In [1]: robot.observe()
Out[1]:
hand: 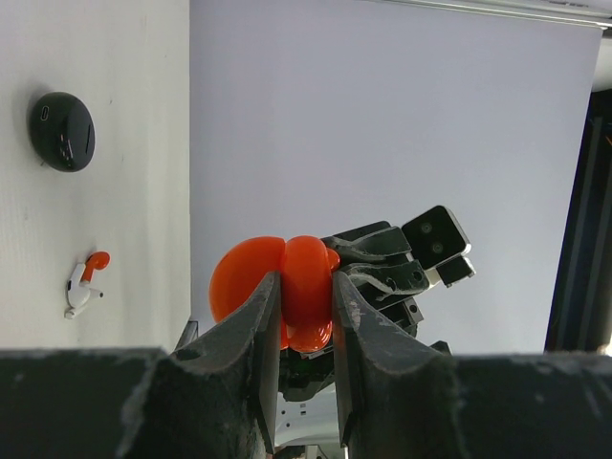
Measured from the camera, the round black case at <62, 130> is 219mm away.
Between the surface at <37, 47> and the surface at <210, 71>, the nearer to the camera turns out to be the surface at <37, 47>.
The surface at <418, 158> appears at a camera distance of 846mm.
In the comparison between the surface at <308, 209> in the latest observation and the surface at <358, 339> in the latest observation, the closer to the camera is the surface at <358, 339> in the latest observation.
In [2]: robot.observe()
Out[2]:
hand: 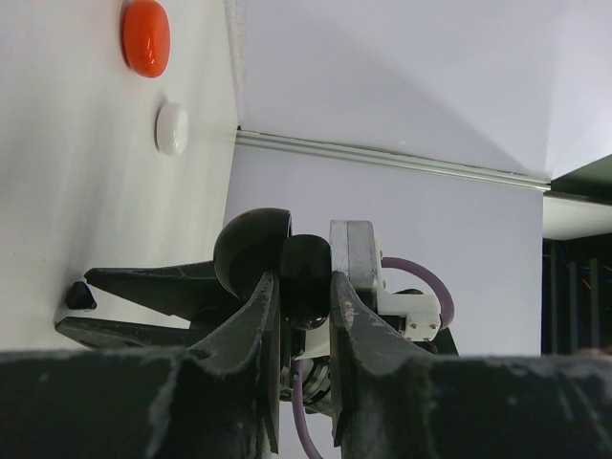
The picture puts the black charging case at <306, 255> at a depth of 131mm.
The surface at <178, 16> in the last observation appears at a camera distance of 347mm.
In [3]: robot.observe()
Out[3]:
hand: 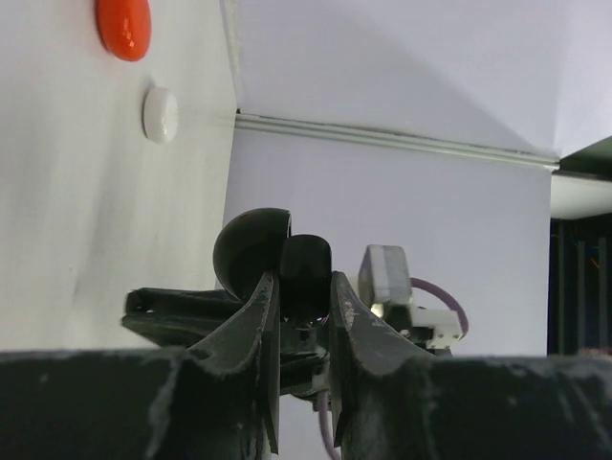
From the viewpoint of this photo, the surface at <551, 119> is 857mm away.
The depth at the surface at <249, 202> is 974mm.
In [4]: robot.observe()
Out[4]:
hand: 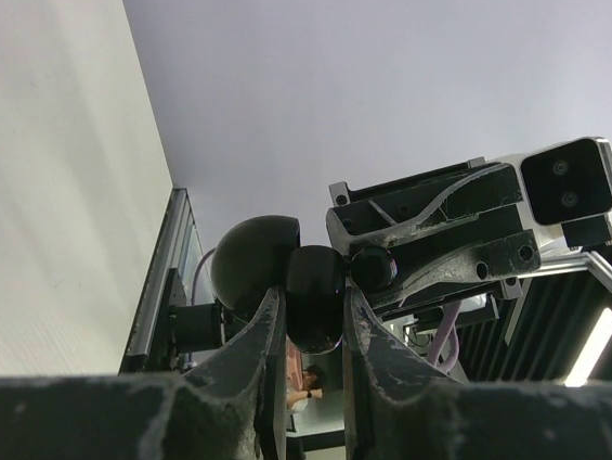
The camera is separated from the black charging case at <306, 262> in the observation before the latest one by 130mm.
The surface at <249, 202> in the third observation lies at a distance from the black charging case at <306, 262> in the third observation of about 863mm.
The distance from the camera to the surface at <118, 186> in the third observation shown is 277mm.
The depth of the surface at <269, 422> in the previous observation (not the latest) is 103mm.
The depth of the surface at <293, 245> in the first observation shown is 148mm.
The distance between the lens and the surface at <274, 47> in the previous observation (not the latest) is 699mm.
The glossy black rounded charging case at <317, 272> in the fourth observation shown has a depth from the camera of 130mm.
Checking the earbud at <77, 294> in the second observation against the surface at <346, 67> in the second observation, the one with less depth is the earbud at <77, 294> in the second observation.
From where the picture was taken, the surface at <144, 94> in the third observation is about 308mm away.
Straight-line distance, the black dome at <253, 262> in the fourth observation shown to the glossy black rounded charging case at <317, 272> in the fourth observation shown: 25mm.
